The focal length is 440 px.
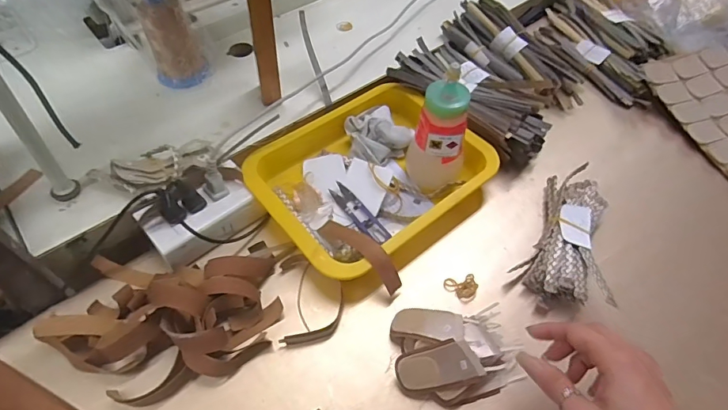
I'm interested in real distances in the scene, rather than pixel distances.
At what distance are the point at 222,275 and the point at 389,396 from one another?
0.193 metres

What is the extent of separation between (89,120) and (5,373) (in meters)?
0.280

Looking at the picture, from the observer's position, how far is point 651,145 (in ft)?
1.954

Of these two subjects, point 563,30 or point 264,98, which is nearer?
point 264,98

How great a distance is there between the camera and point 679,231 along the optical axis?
0.518 metres

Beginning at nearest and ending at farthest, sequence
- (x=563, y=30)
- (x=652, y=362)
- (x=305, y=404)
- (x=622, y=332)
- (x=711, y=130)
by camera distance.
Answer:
(x=652, y=362), (x=305, y=404), (x=622, y=332), (x=711, y=130), (x=563, y=30)

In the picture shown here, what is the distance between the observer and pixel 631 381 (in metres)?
0.292

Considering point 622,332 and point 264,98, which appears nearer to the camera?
point 622,332

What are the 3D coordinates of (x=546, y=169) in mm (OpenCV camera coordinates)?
(228, -44, 554)

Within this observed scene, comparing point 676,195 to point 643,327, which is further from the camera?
point 676,195

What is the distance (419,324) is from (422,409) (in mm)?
74

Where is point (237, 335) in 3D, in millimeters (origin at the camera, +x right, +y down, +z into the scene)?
(-121, 125, 425)

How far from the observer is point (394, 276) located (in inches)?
17.36

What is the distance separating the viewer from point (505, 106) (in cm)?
53.7

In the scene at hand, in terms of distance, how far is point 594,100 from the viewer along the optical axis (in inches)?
25.03

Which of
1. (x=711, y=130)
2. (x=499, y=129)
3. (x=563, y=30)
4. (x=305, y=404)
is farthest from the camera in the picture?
(x=563, y=30)

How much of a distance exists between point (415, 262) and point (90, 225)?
0.342 metres

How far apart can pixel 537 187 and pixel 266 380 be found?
0.378 m

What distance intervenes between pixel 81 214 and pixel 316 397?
1.015 ft

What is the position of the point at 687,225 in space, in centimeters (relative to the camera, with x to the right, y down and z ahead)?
(38.1, 2.4, 52.2)

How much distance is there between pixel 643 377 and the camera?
297 millimetres

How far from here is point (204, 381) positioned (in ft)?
1.312

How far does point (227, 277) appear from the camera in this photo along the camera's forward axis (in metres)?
0.424
